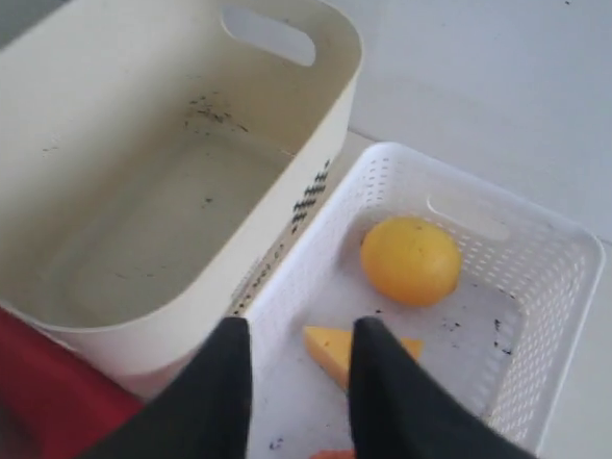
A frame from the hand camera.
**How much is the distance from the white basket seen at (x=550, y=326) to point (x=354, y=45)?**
Looks like 7.7 inches.

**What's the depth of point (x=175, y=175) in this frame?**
I'd say 16.2 inches.

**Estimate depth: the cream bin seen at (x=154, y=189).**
Looks like 15.9 inches.

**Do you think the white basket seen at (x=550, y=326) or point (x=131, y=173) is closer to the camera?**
That's the white basket seen at (x=550, y=326).

